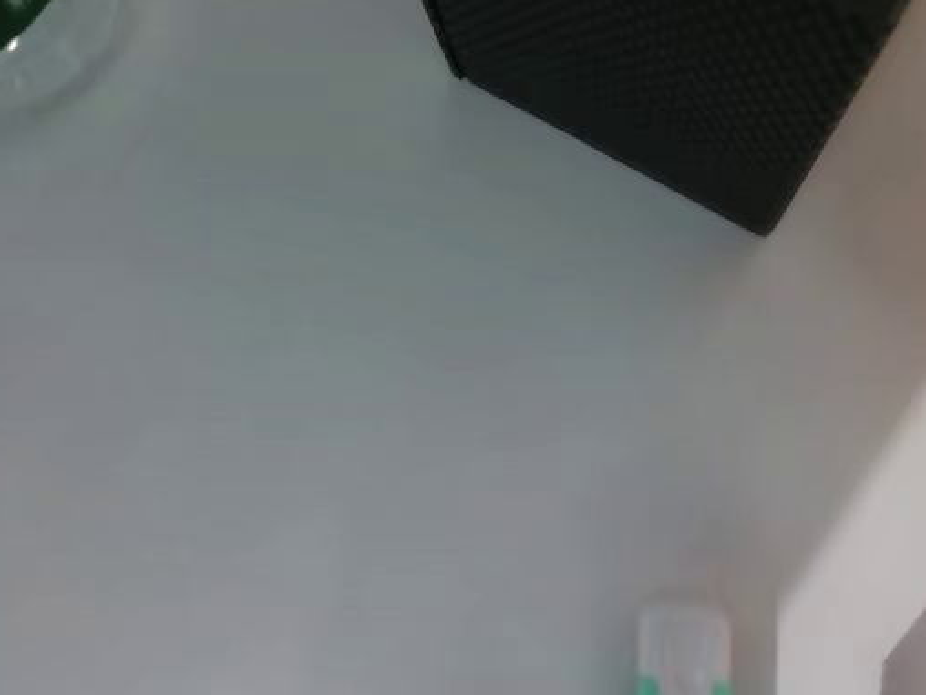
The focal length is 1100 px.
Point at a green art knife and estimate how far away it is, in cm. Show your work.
Pixel: (684, 655)
Edges: (635, 646), (731, 646)
Apparent span = 731 - 635 = 96 px
True span ≈ 1.7 cm
Depth = focal length · true span / apparent span = 1100 · 1.7 / 96 = 19.5 cm
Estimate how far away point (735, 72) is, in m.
0.144
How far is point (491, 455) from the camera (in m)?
0.207
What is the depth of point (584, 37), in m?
0.162
